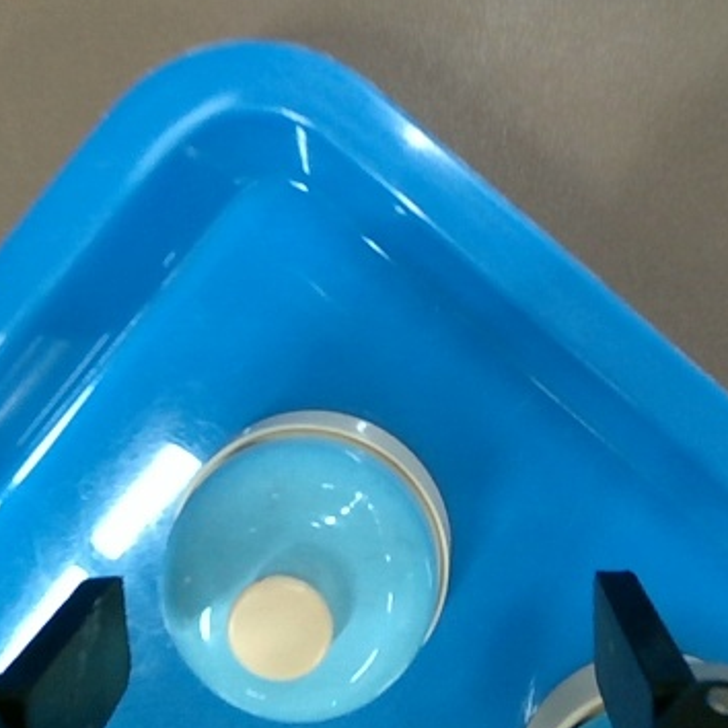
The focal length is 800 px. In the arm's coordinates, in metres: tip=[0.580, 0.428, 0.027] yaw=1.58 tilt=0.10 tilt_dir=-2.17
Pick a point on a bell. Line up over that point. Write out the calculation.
Bell: pixel (309, 574)
Spot straight below the gripper: (359, 589)
Offset right in the picture ≈ -0.009 m
Offset up in the picture ≈ 0.006 m
Picture right, in the arm's axes = (cos(yaw), sin(yaw)) = (cos(1.58), sin(1.58)) = (-0.009, 1.000)
Picture up, in the arm's axes = (-sin(yaw), cos(yaw)) = (-1.000, -0.009)
Move = offset right × picture right + offset up × picture up = -0.009 × (-0.009, 1.000) + 0.006 × (-1.000, -0.009) = (-0.006, -0.009) m
New position = tip + move = (0.580, 0.428) + (-0.006, -0.009) = (0.574, 0.419) m
Length of the move = √((-0.006)² + (-0.009)²) = 0.011 m
Lined up to begin with (within 0.02 m)? 0.011 < 0.02, so yes
